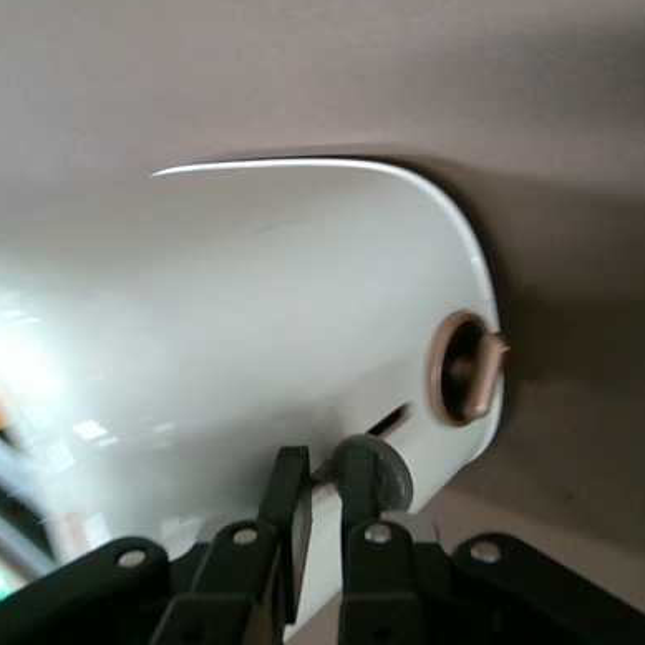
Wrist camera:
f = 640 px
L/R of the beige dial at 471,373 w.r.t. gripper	right
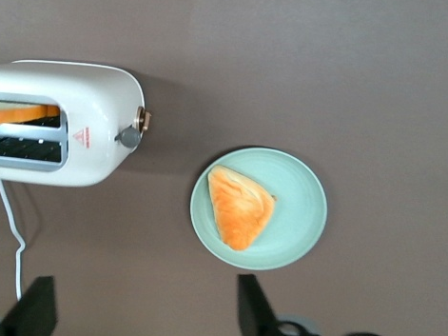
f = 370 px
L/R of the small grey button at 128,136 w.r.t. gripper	left
